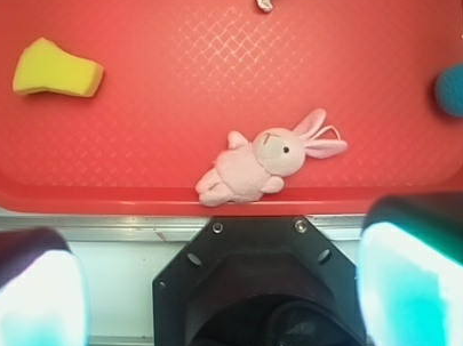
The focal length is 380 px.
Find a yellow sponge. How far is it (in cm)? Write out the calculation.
Position in the image: (58, 69)
Opposite edges: (16, 65), (102, 70)
Size in the image = √((102 - 16)² + (70 - 65)²) = 86 px
True size ≈ 6.0 cm
Depth = focal length × true size / size in the image = 380 × 6.0 / 86 = 26.5 cm
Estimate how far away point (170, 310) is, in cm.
26.5
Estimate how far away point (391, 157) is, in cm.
28.6
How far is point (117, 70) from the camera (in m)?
0.288
